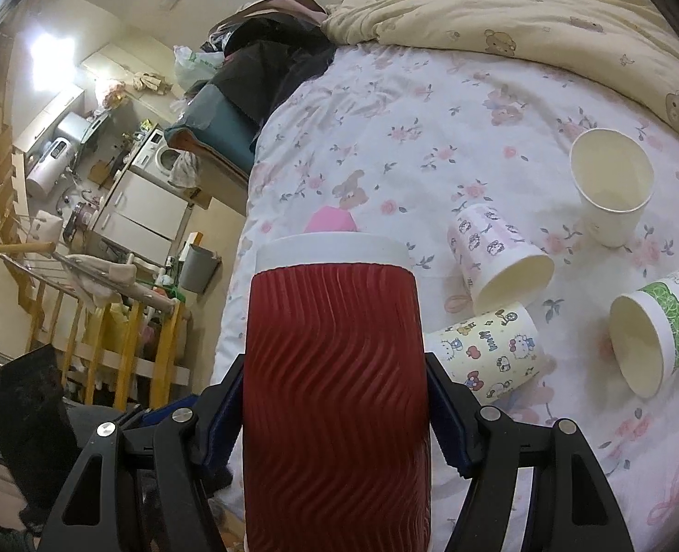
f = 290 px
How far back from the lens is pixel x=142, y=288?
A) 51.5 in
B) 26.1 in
A)
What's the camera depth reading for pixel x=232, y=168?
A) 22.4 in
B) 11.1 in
A)
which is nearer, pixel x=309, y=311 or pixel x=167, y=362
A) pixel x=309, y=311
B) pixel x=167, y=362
A)
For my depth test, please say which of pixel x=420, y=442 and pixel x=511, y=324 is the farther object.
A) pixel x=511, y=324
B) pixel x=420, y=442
A)
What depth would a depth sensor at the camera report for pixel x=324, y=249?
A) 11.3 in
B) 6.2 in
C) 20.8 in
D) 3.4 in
D)
